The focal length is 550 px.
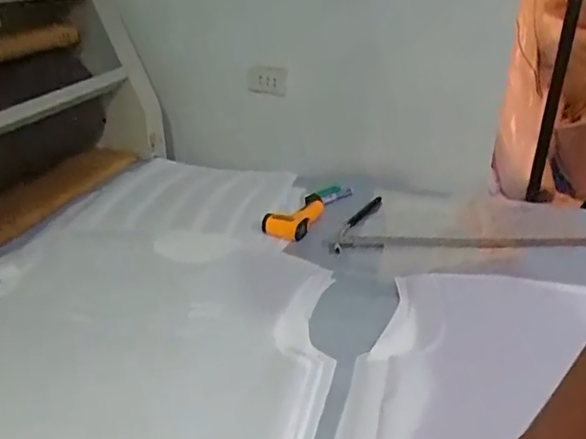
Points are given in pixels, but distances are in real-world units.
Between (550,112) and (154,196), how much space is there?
6.977ft

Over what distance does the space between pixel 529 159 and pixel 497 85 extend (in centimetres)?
147.3

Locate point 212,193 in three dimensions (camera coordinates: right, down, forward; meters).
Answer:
(-0.182, -0.059, 1.250)

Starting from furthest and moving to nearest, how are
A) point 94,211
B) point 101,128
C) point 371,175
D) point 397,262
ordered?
1. point 101,128
2. point 371,175
3. point 94,211
4. point 397,262

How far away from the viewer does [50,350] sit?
81.6 cm

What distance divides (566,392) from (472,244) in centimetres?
71.1

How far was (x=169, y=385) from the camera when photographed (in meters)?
0.78

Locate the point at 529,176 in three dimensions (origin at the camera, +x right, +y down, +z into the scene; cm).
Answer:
(111.8, -20.3, 260.7)

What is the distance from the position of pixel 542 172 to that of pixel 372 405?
2.19 meters

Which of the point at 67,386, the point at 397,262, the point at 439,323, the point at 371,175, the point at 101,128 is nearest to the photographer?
the point at 67,386

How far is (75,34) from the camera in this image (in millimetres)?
1347

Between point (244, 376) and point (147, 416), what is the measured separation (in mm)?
139

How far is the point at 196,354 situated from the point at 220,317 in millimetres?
91

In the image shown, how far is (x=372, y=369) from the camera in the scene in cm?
78.3

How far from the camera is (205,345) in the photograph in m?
0.82

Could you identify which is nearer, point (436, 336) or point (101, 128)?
point (436, 336)

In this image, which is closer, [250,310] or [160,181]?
[250,310]

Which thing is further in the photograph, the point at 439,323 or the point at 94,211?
the point at 94,211

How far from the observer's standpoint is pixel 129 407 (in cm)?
75.3

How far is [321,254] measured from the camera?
3.453 feet

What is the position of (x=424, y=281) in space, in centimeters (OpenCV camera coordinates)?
(22.6, 10.7, 94.9)

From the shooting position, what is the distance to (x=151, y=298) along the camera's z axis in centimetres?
90.6

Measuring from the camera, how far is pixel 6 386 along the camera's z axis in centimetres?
76.4
